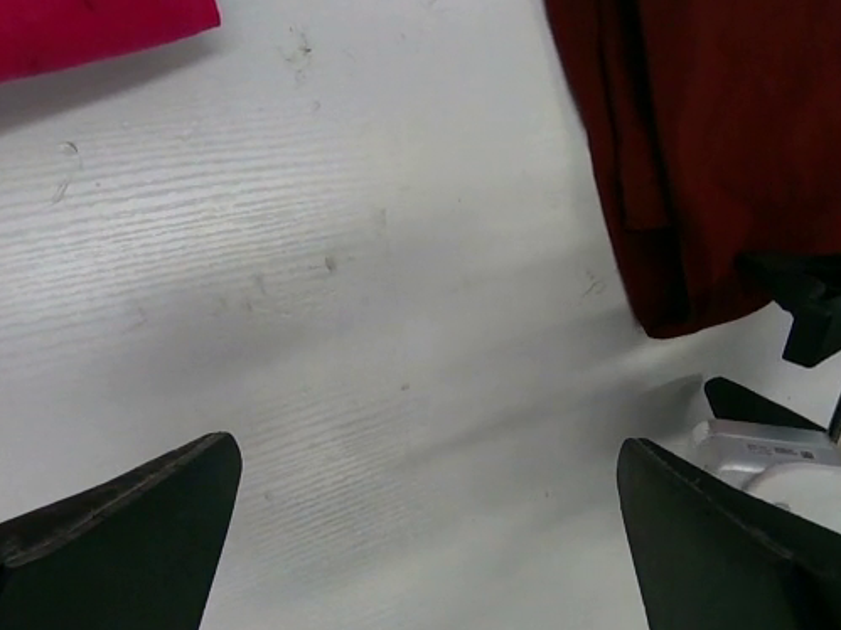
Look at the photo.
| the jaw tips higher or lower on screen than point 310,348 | lower |
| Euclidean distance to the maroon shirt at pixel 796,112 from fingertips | 11.3in |
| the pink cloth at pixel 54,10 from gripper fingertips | 6.4in |
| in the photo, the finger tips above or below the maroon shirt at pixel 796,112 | below |
